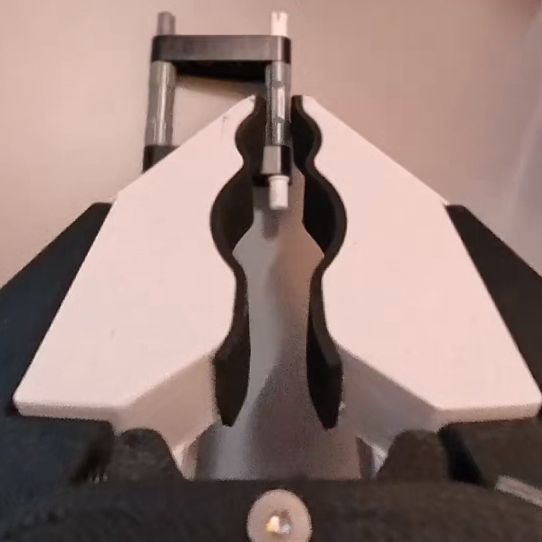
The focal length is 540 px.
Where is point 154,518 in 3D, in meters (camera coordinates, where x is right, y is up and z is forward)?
(-0.011, -0.022, 0.057)

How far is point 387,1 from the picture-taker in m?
0.168

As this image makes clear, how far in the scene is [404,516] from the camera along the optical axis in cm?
5.7

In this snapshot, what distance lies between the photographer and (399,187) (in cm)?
9.7

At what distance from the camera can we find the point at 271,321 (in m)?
0.151

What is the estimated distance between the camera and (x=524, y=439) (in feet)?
0.216

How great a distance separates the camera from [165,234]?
8.9 centimetres

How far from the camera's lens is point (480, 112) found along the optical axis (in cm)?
17.4

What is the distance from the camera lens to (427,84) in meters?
0.169

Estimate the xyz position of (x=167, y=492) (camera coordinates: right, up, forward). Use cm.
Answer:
(-1.0, -2.0, 5.8)

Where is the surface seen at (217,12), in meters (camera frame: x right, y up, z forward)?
(-0.017, 0.080, 0.152)

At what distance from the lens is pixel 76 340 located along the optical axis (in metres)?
0.075
